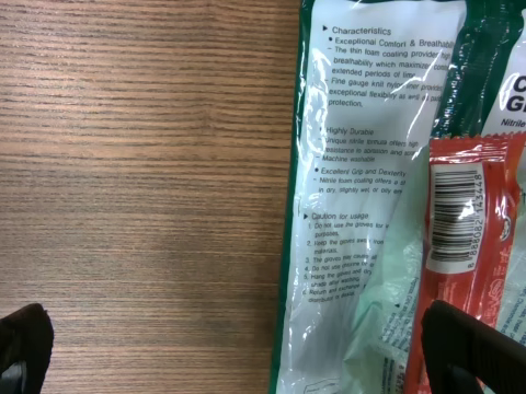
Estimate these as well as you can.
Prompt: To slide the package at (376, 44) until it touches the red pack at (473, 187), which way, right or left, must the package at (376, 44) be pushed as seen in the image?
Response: right

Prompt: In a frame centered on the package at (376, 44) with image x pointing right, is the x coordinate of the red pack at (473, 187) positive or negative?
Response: positive

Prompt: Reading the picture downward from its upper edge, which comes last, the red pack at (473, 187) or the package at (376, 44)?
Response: the red pack

